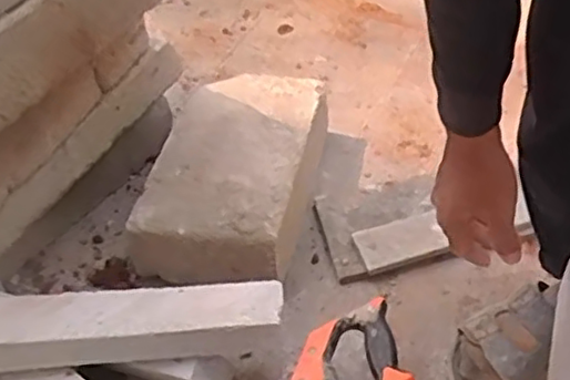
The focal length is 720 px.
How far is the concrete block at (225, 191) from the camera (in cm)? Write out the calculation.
Endpoints: (225, 79), (225, 283)
Real span ≈ 28.7 cm
Span in pixels = 283 - 79 = 204 px
Depth = focal length · real span / span in pixels = 720 · 28.7 / 204 = 101.3 cm
